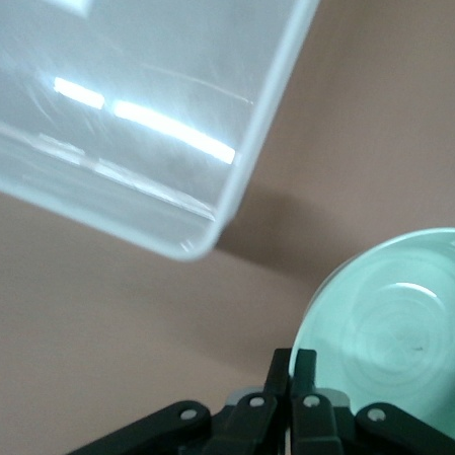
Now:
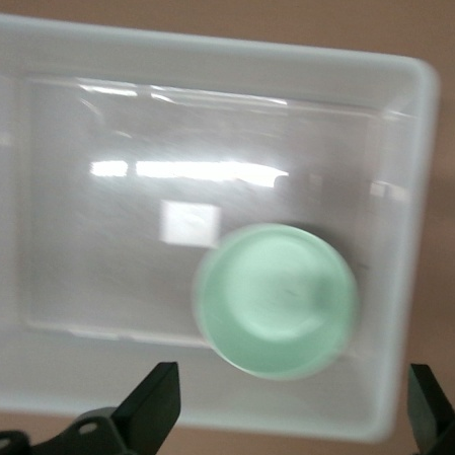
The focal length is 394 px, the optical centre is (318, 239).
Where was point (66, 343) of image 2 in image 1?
out of view
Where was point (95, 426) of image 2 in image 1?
on the gripper
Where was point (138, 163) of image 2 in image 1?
out of view
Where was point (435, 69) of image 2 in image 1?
out of view
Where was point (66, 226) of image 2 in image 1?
out of view
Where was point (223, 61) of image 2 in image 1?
out of view
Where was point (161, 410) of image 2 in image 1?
on the gripper
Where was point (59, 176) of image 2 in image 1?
out of view
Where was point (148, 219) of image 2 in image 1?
out of view
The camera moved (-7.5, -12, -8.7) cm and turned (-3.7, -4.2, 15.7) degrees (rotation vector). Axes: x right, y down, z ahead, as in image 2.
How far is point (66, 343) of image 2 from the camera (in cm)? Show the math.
In image 1: out of view, so can't triangulate
Depth ≈ 33.6 cm
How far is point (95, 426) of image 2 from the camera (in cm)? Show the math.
In image 1: it moves with the camera, so can't triangulate
Depth ≈ 10.5 cm
